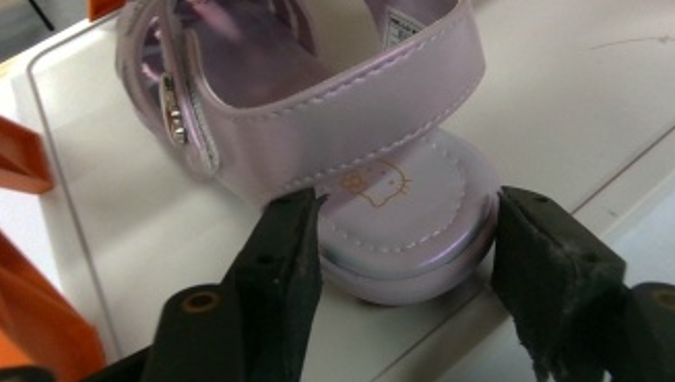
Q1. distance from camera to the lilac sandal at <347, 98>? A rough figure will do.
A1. 70 mm

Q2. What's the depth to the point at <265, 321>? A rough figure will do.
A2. 71 mm

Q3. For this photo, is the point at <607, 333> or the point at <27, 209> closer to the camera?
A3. the point at <607, 333>

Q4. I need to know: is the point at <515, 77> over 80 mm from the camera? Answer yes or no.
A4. yes

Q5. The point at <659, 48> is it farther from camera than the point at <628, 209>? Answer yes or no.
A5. yes

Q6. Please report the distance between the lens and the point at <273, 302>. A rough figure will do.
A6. 70 mm

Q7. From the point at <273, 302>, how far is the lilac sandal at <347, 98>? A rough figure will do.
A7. 33 mm

